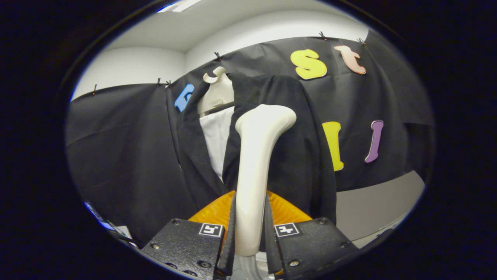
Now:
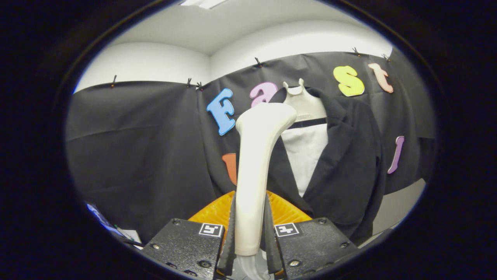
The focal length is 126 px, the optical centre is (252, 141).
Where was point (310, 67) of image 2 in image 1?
[266, 54]
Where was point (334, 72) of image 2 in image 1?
[291, 57]
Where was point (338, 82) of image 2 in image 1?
[296, 66]
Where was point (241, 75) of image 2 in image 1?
[203, 70]
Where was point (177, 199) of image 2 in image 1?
[154, 192]
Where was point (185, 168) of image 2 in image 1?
[157, 162]
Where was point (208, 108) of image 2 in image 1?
[175, 104]
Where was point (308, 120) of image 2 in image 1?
[220, 105]
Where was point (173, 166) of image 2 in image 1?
[147, 161]
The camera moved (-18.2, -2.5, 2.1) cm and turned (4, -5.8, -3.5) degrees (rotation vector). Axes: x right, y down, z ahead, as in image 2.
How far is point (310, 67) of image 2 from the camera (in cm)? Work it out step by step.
Match in image 1: (266, 54)
Lens distortion: too large to triangulate
Depth ≈ 59.5 cm
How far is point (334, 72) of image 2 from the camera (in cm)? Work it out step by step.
Match in image 1: (291, 57)
Lens distortion: too large to triangulate
Depth ≈ 52.1 cm
